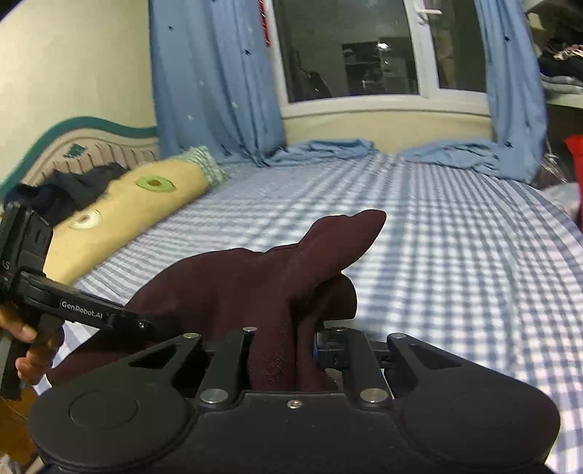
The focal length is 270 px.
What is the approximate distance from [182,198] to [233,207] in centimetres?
23.1

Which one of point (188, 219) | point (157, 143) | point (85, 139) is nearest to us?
point (188, 219)

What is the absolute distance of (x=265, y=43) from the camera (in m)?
1.12

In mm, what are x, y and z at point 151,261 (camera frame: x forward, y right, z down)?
(600, -349, 26)

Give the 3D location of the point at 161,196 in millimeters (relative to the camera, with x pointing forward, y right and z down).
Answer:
(841, -454, -186)

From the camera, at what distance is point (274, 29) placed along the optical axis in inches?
46.88

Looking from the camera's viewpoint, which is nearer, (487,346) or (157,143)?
(487,346)

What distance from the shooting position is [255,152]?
1340mm

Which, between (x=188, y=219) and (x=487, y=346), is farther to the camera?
(x=188, y=219)

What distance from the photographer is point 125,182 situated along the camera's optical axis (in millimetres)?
845

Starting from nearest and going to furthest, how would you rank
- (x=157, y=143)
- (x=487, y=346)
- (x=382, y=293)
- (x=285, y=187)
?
(x=487, y=346) → (x=382, y=293) → (x=285, y=187) → (x=157, y=143)

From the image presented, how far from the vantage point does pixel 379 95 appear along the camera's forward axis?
48.30 inches

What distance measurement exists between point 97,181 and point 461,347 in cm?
120.1

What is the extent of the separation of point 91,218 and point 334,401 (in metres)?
0.86

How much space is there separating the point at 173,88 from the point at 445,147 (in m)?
1.63

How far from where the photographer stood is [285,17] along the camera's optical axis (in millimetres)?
1170

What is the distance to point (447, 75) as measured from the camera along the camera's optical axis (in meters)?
1.01

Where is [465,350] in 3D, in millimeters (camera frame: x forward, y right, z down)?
(264, 205, 118)

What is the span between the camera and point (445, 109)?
3.442ft

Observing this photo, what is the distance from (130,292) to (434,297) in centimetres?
56.1

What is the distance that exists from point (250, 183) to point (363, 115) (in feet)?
2.28

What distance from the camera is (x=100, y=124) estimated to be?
1.18 meters

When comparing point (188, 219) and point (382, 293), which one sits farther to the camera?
point (188, 219)
